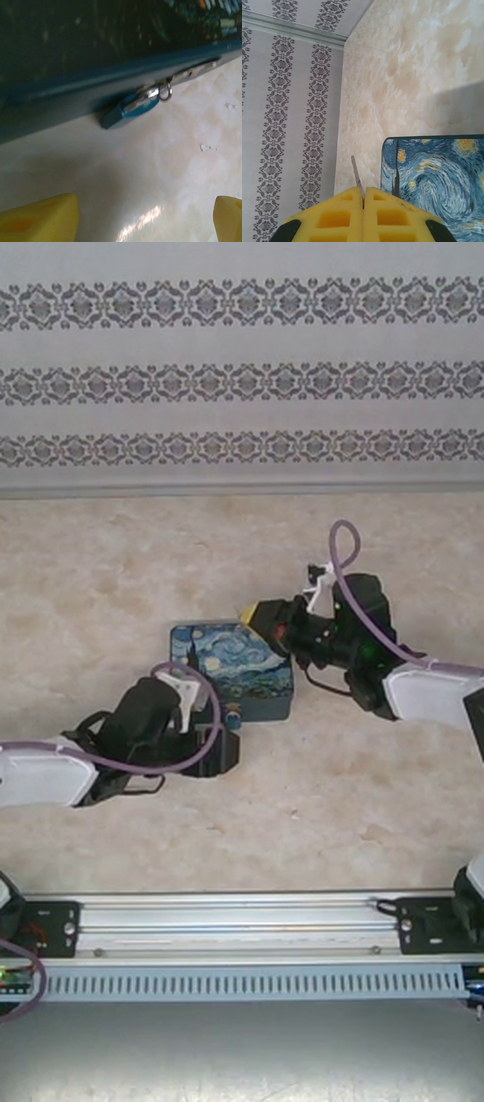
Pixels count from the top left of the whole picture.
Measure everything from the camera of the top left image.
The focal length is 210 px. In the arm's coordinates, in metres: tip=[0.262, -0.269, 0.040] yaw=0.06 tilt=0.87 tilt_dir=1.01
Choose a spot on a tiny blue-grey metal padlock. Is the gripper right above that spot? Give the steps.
Tiny blue-grey metal padlock: at (130, 110)
Where the gripper would land: (119, 199)
Gap right in the image ≈ -0.012 m, ignoring height (the point only appears right of the landing spot because of the viewpoint)
Gap up in the image ≈ 0.042 m
Image right, in the arm's axes = (cos(yaw), sin(yaw)) = (cos(0.06), sin(0.06)) = (0.998, 0.060)
Image up, in the arm's axes = (-sin(yaw), cos(yaw)) = (-0.060, 0.998)
Move = gap right · image right + gap up · image up = -0.012 · (0.998, 0.060) + 0.042 · (-0.060, 0.998) = (-0.014, 0.041) m
Goal = tip + move = (0.262, -0.269) + (-0.014, 0.041) = (0.248, -0.228) m
Distance to move = √((-0.014)² + 0.041²) = 0.043 m
Lined up (within 0.02 m)? 0.043 ≥ 0.02, so no
